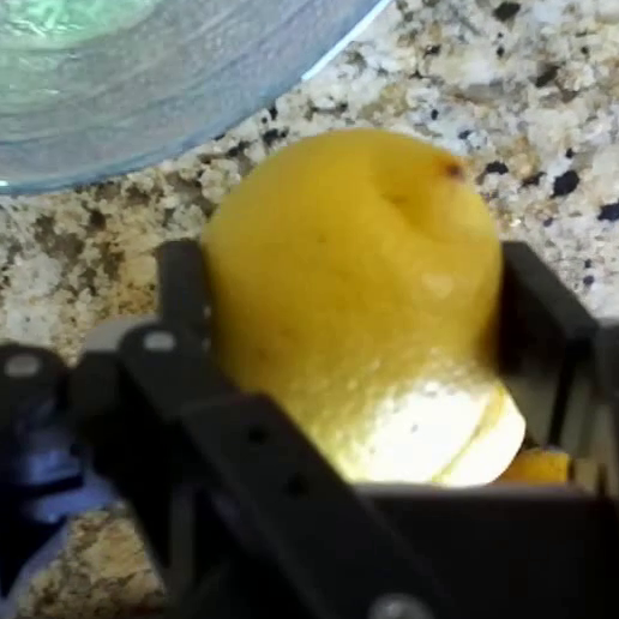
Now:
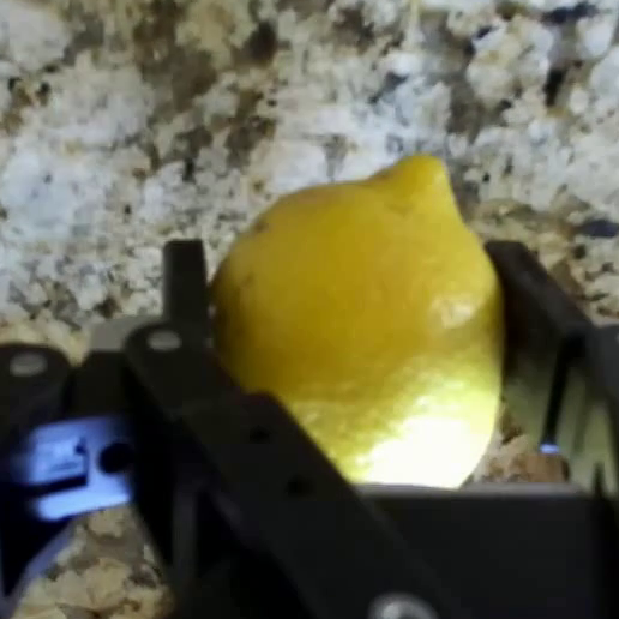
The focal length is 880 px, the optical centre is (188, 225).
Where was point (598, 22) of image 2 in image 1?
[253, 147]
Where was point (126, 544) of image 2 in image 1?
hidden
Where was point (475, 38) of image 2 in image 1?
[198, 177]
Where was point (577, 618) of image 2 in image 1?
on the gripper
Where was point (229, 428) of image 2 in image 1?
on the gripper
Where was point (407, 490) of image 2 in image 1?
on the gripper
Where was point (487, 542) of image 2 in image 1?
on the gripper
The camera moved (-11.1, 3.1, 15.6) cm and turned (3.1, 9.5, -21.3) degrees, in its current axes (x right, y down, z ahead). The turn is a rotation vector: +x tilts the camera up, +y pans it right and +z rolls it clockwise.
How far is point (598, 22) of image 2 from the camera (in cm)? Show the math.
Match in image 1: (253, 147)
Lens distortion: small
With the camera's turn undone = (253, 147) rotated by (-3.1, -9.5, 21.3) degrees = (125, 196)
Shift in x = 125 − 598 = -473 px
Pixels from centre = 125 − 188 = -63 px
Depth = (focal length × move right − pixels from centre × move ahead) ÷ shift = (880 × (-11.1) − (-63) × 15.6) ÷ (-473) = (-9768 − (-982.8)) ÷ (-473) = -8785.2 ÷ (-473) = 18.6 cm
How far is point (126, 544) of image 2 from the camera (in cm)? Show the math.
Match in image 1: hidden, so can't triangulate
Depth by eye ≈ 23.6 cm
